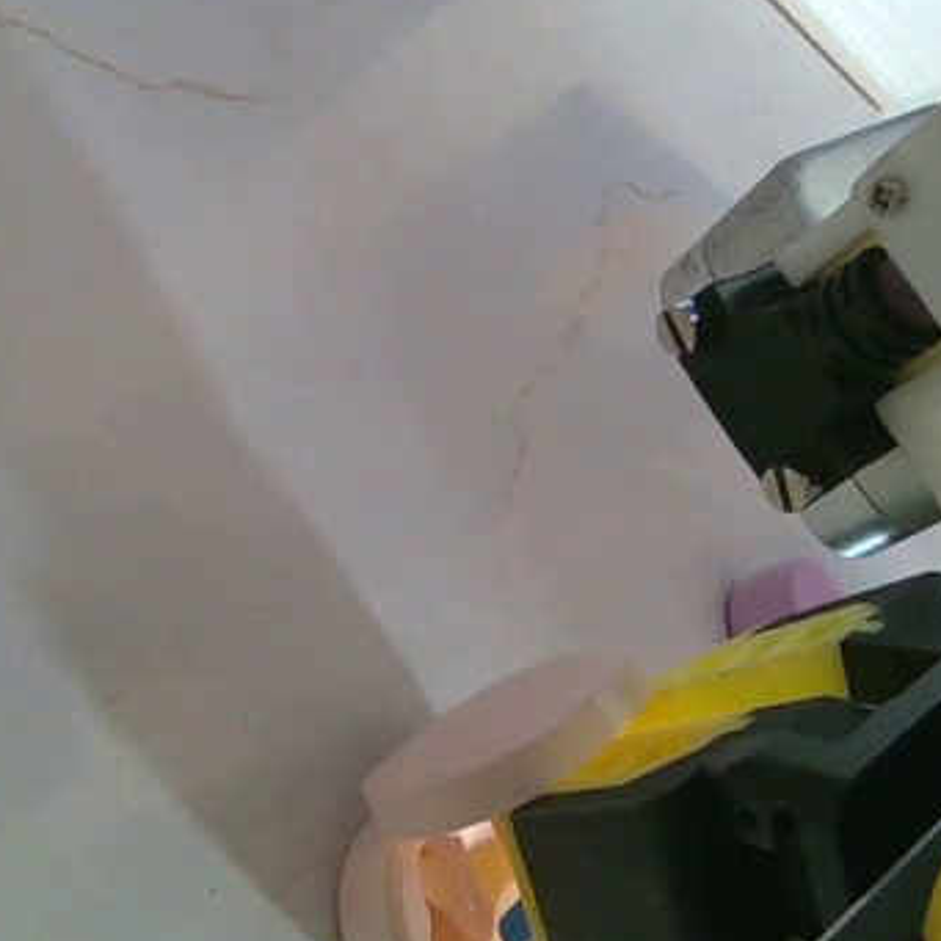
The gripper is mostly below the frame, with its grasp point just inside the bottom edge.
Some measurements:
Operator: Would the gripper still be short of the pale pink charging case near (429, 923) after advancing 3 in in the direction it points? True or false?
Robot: False.
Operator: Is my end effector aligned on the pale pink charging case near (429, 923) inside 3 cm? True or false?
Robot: False.
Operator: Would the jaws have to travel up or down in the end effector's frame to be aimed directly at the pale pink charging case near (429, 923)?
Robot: Down.
